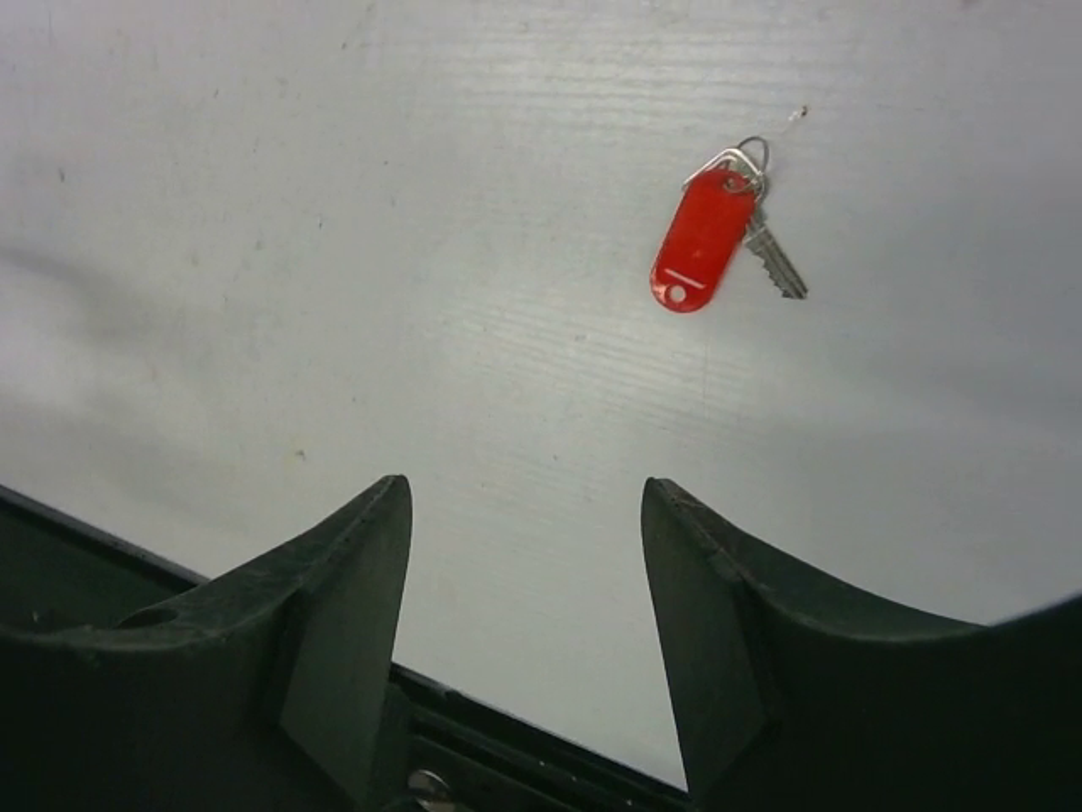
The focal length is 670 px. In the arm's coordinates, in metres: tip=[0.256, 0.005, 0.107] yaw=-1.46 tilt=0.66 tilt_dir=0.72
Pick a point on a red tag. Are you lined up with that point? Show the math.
Red tag: pixel (715, 210)
Spot straight below the gripper: (647, 364)
Error right in the image ≈ 0.020 m
Error up in the image ≈ 0.054 m
Image right, in the arm's axes = (cos(yaw), sin(yaw)) = (cos(-1.46), sin(-1.46)) = (0.111, -0.994)
Image up, in the arm's axes = (-sin(yaw), cos(yaw)) = (0.994, 0.111)
Move = error right × image right + error up × image up = 0.020 × (0.111, -0.994) + 0.054 × (0.994, 0.111) = (0.056, -0.014) m
New position = tip + move = (0.256, 0.005) + (0.056, -0.014) = (0.312, -0.009) m
Distance to move = √(0.056² + (-0.014)²) = 0.058 m
Lined up (within 0.02 m)? 0.058 ≥ 0.02, so no
